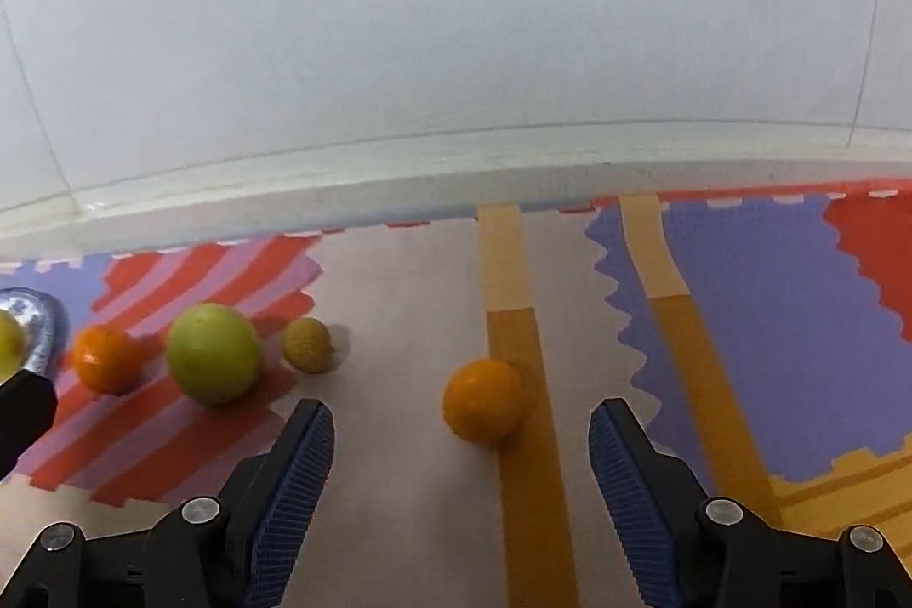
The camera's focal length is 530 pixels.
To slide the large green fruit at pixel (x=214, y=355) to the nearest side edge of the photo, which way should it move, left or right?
left

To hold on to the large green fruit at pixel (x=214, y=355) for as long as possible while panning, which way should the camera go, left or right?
left

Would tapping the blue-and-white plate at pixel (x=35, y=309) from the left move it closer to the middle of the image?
yes

